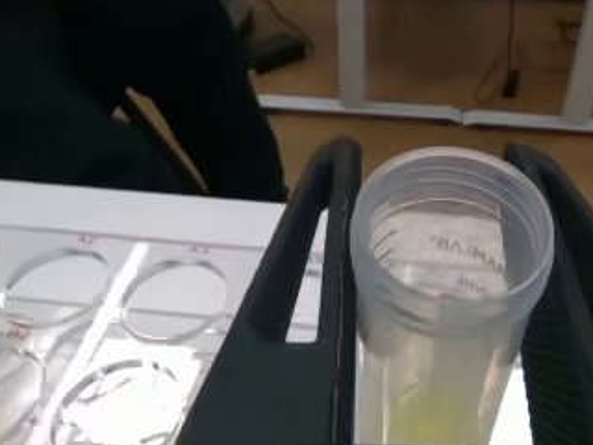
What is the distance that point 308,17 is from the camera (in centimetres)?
217.5

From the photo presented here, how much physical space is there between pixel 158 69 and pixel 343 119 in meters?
0.709

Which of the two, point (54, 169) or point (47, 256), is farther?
point (54, 169)

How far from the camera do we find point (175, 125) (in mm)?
1105

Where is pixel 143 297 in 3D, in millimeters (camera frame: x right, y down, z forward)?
(-45, 23, 194)

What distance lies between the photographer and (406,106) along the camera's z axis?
63.63 inches

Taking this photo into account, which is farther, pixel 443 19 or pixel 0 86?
pixel 443 19

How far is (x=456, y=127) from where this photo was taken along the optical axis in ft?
5.150

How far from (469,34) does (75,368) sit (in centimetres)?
203.8

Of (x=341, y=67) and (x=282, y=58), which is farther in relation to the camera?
(x=282, y=58)

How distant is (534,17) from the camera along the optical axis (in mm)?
2041

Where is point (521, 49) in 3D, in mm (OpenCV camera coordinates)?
(742, -570, 1871)

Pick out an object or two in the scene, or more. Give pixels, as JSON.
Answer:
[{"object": "yellow tube", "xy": [451, 293]}]

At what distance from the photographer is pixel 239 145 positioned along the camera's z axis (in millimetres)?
1109

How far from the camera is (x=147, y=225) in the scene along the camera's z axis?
0.307m

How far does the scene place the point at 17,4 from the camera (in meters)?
0.833

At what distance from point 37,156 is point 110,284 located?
0.567 metres

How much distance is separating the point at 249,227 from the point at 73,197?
0.099 metres
